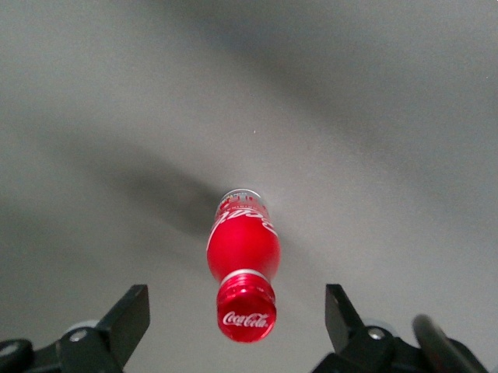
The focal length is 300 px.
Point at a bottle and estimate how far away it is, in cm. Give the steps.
Location: (243, 244)
Endpoints: (208, 265), (278, 265)
Span in pixels = 278 - 208 = 70 px
Real span ≈ 4.1 cm
Distance = focal length · real span / span in pixels = 300 · 4.1 / 70 = 17.6 cm
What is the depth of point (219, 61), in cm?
27.4
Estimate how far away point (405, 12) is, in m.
0.273
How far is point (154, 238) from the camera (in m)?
0.300
